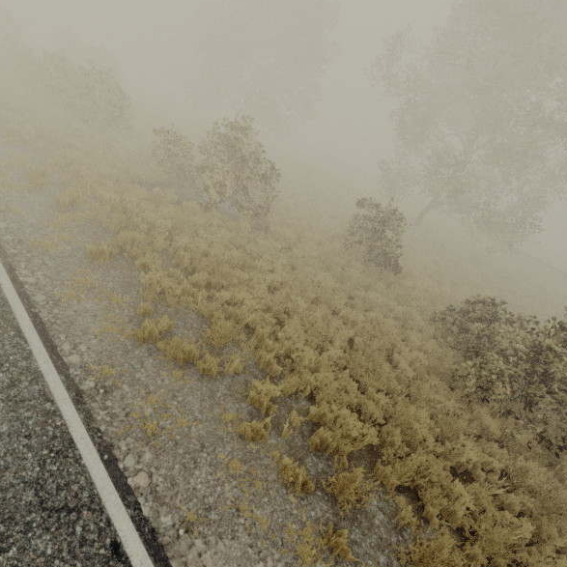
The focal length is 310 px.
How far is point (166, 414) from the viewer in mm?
4734

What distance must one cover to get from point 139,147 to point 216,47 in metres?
18.1

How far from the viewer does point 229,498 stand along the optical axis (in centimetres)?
419

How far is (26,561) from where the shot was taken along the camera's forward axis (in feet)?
9.48

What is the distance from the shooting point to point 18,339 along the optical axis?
15.8 feet

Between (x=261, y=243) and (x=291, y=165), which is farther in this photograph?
(x=291, y=165)

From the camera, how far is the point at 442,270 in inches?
668

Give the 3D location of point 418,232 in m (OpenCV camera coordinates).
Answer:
(10.04, -3.82, 23.32)

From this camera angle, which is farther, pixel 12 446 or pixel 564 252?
pixel 564 252

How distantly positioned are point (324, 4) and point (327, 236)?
2302cm

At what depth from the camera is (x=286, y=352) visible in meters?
7.39

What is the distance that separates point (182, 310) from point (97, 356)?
2.12 meters

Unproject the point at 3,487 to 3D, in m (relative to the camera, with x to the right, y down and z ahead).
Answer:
(-3.06, 2.22, 3.27)

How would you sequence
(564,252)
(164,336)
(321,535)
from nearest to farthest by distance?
(321,535) → (164,336) → (564,252)

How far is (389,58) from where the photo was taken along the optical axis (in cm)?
2063

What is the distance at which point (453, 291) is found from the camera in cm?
1492

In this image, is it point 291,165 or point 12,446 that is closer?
point 12,446

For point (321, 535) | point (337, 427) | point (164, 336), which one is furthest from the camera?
point (164, 336)

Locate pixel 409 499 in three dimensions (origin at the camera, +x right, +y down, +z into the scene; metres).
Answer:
(2.15, 3.71, 5.31)

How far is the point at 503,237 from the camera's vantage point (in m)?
21.9

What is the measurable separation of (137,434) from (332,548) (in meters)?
3.14

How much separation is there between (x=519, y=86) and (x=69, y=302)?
23742mm

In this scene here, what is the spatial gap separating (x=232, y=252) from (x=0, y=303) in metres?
5.61
